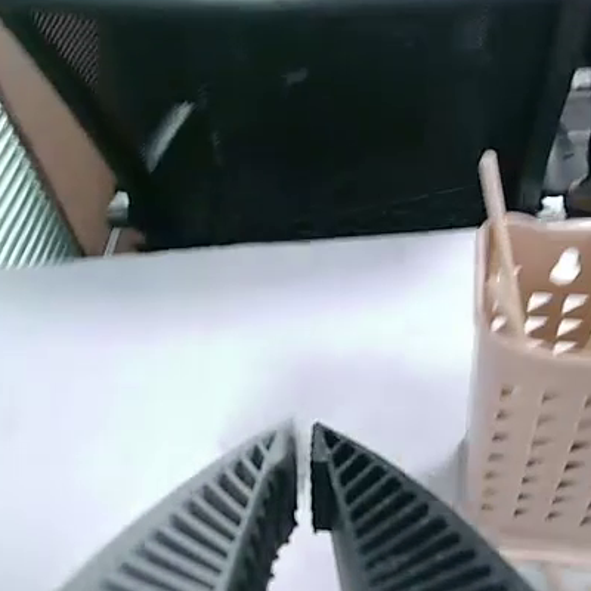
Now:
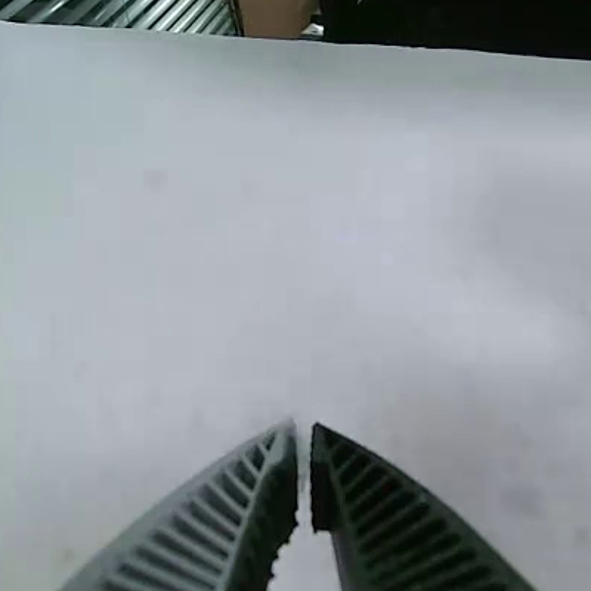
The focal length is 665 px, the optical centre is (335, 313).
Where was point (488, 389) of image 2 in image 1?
[311, 566]
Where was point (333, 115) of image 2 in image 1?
[153, 338]
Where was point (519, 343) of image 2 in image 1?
hidden
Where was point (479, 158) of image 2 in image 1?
[275, 357]
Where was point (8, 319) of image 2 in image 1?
out of view
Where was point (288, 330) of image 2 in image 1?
hidden
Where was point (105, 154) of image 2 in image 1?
out of view
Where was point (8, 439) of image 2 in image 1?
out of view
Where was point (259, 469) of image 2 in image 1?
on the gripper
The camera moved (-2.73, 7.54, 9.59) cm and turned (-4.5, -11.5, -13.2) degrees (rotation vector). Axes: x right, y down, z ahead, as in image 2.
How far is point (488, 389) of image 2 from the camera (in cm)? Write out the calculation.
In image 1: (311, 566)
Lens distortion: small
Without the rotation = (311, 566) rotated by (4.5, 11.5, 13.2) degrees = (393, 512)
Disparity in y = 512 − 389 = 123 px
Pixels from centre = 512 − 313 = 199 px
Depth = (focal length × move down − pixels from centre × move ahead) ÷ disparity = (665 × 7.54 − 199 × 9.59) ÷ 123 = (5014.1 − 1908.41) ÷ 123 = 3105.69 ÷ 123 = 25.2 cm
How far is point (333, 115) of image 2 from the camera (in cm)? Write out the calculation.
In image 1: (153, 338)
Lens distortion: small
Without the rotation = (153, 338) rotated by (4.5, 11.5, 13.2) degrees = (295, 260)
Disparity in y = 260 − 115 = 145 px
Pixels from centre = 260 − 313 = -53 px
Depth = (focal length × move down − pixels from centre × move ahead) ÷ disparity = (665 × 7.54 − (-53) × 9.59) ÷ 145 = (5014.1 − (-508.27)) ÷ 145 = 5522.37 ÷ 145 = 38.1 cm
